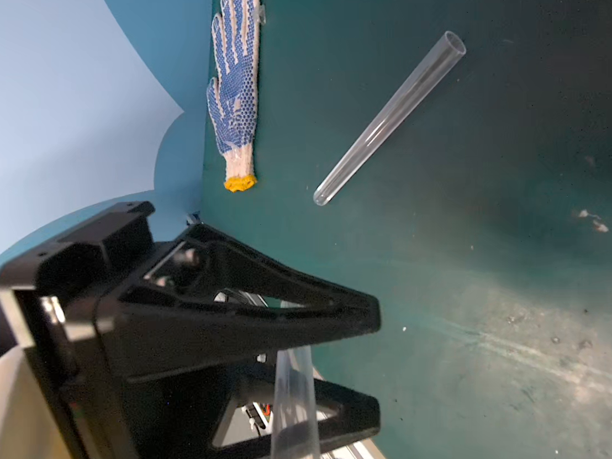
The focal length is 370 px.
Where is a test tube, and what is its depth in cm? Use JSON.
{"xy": [448, 51], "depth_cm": 20.8}
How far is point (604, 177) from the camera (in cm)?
15.4
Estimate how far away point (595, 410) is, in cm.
16.3
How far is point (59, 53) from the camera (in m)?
0.48
